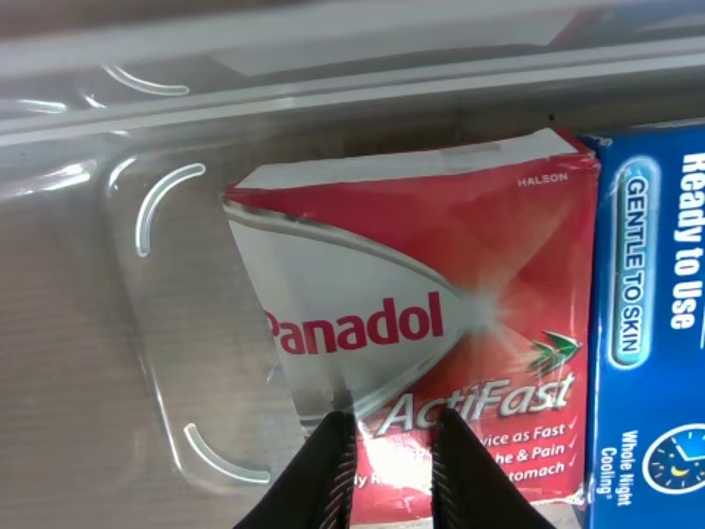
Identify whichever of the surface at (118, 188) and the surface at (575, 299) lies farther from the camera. the surface at (118, 188)
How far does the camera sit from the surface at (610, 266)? 9.1 centimeters
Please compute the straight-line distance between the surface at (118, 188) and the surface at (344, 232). 8.0 centimeters
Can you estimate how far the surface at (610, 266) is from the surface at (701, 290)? 2.0 centimeters
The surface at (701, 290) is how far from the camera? 9.2 centimeters
